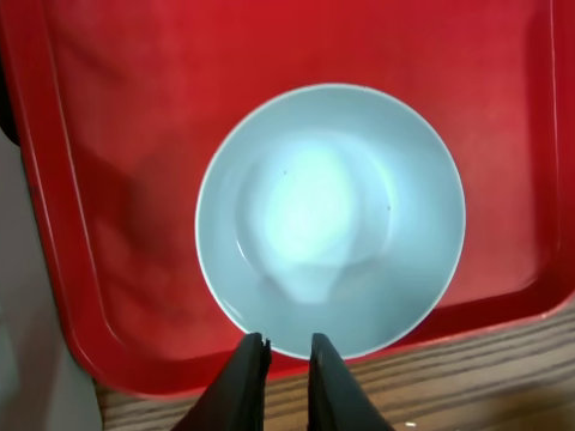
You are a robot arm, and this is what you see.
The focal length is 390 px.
- how about the surface at column 448, row 146, is it farther than 92 mm from the camera
Yes or no?
= Yes.
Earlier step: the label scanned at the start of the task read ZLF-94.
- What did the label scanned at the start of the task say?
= ZLF-94
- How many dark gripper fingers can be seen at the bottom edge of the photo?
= Two
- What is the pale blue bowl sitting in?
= The bowl is sitting in a red tray.
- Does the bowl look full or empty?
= Empty
